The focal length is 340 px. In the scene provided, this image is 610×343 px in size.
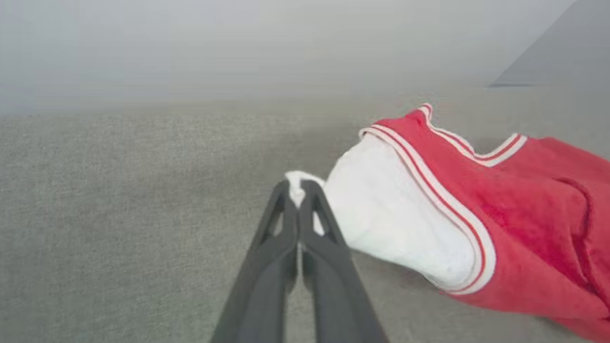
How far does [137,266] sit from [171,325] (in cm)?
4.2

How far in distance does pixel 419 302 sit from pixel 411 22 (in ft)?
1.323

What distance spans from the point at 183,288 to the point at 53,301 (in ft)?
0.236

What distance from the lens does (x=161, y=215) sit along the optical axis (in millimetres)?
237

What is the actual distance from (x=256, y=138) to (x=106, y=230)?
0.130 m

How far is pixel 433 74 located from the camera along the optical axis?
2.056ft

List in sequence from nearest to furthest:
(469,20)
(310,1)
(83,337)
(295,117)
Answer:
1. (83,337)
2. (295,117)
3. (310,1)
4. (469,20)

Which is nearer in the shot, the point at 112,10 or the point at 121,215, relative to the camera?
the point at 121,215

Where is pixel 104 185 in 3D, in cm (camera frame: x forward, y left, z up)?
(23.8, 13.9, -1.0)

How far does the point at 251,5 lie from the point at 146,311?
34.3 centimetres

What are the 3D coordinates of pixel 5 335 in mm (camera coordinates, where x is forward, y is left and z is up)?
(182, 163, -89)

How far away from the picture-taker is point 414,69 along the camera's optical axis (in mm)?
599

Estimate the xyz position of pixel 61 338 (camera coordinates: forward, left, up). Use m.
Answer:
(0.188, 0.135, -0.092)

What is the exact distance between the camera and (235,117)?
0.300 meters

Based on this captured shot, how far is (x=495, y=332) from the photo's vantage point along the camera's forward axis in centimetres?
25.7

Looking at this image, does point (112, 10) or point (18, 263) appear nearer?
point (18, 263)

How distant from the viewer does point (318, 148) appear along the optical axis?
0.996ft

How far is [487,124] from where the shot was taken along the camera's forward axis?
401 millimetres

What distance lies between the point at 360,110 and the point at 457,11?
0.961ft

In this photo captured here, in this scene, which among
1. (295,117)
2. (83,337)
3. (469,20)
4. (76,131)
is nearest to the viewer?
(83,337)

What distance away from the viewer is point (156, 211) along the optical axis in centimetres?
23.7

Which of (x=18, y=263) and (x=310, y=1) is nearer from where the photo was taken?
(x=18, y=263)

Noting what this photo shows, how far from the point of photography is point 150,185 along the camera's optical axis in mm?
246
